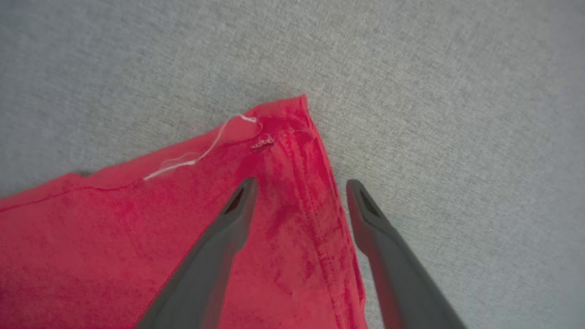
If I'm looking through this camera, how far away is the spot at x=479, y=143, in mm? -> 130
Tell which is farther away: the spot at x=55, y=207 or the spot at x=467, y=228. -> spot at x=467, y=228
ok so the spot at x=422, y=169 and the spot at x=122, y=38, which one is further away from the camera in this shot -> spot at x=422, y=169
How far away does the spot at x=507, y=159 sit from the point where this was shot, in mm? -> 135
